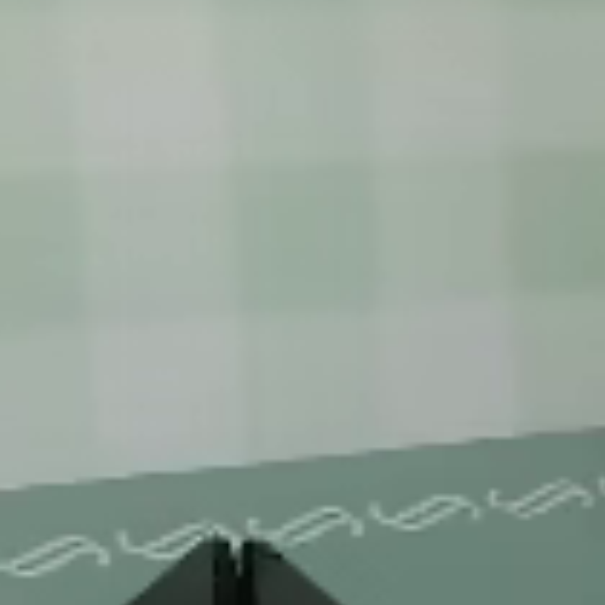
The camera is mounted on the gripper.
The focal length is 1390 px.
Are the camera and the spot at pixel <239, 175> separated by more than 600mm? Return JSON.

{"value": false}

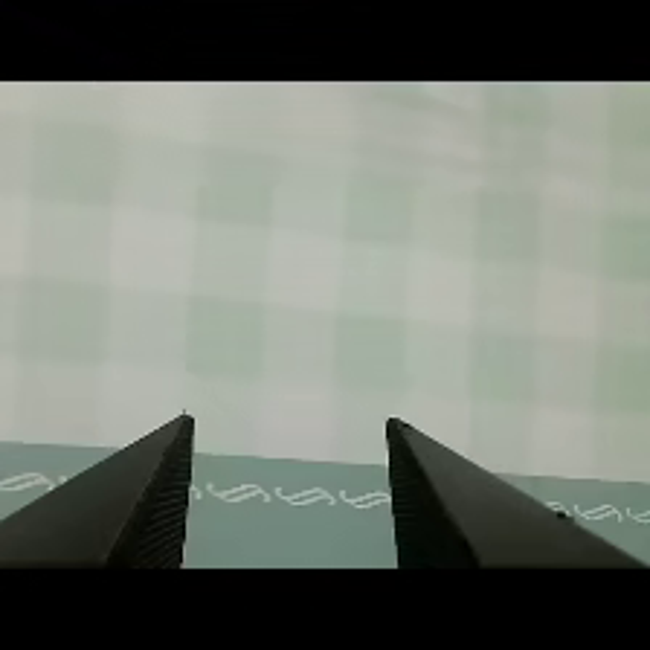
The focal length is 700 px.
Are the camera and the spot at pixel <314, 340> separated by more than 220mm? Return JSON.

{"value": true}

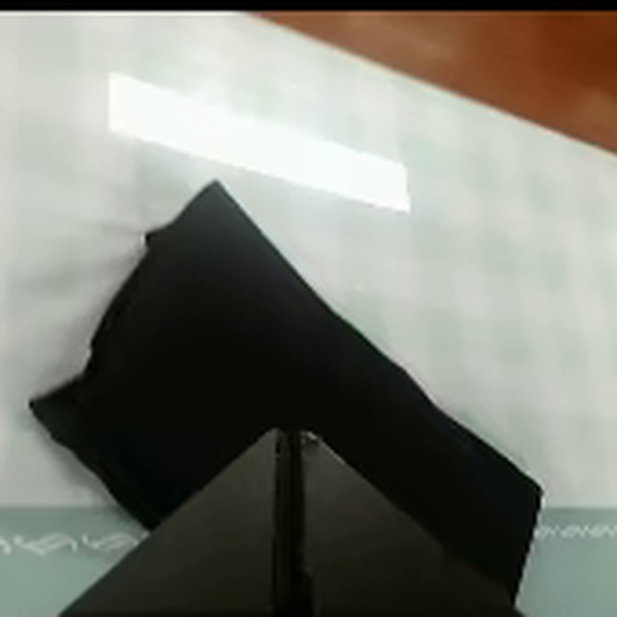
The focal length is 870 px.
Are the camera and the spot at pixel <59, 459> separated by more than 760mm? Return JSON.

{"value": false}

